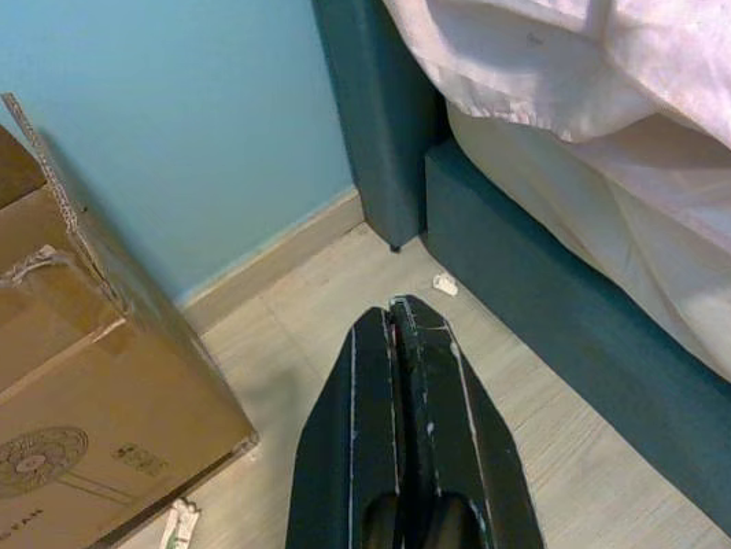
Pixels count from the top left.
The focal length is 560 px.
The camera depth at the spot at pixel [147, 266] is 676 mm.
Of the pair the spot at pixel [344, 446] and the spot at pixel [440, 56], the one farther out is the spot at pixel [440, 56].
From the lens, the spot at pixel [428, 430] is about 70 mm away.
The distance from the camera to the spot at pixel [32, 471] is 460 mm.
